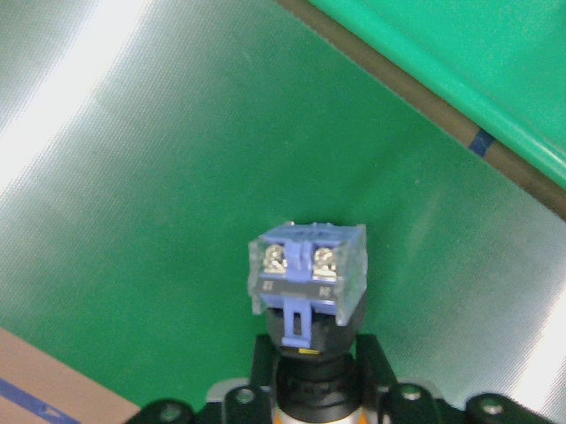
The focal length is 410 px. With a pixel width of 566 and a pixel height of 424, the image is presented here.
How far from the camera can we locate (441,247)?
153mm

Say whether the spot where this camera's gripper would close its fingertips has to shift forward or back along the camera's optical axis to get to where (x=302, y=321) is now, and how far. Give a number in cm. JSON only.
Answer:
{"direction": "back", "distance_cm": 3.6}

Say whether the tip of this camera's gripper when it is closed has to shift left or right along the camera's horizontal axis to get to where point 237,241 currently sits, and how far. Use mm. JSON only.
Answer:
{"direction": "left", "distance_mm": 29}

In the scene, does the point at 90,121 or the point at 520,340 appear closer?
the point at 90,121

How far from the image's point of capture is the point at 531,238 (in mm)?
153

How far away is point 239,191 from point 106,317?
0.227 feet

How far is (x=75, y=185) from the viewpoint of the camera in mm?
145

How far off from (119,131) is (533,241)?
0.155m

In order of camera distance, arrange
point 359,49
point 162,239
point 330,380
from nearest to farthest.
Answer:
1. point 330,380
2. point 162,239
3. point 359,49

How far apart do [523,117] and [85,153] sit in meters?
0.204

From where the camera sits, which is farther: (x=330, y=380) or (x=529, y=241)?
(x=529, y=241)

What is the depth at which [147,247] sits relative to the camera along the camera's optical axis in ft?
0.492

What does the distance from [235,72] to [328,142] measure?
40mm

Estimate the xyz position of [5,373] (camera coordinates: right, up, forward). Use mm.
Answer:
(-158, -91, 231)

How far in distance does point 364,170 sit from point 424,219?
1.15 inches

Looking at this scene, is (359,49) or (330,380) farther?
(359,49)

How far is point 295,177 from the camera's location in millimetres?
147

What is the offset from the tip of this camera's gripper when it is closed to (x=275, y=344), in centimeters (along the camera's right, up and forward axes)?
(-1.5, 1.4, -2.7)

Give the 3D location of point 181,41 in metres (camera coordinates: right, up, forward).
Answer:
(-0.034, 0.057, 0.137)

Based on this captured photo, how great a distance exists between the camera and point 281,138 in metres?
0.144

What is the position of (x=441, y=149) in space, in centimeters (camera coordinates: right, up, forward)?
(5.5, 2.2, 14.5)

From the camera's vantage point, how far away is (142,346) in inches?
6.15

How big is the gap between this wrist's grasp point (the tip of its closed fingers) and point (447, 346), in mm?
52

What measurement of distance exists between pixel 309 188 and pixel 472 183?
5.9 centimetres

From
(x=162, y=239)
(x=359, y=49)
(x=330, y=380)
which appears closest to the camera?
(x=330, y=380)

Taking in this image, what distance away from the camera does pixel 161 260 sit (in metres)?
0.151

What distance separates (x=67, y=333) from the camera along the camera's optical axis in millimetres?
154
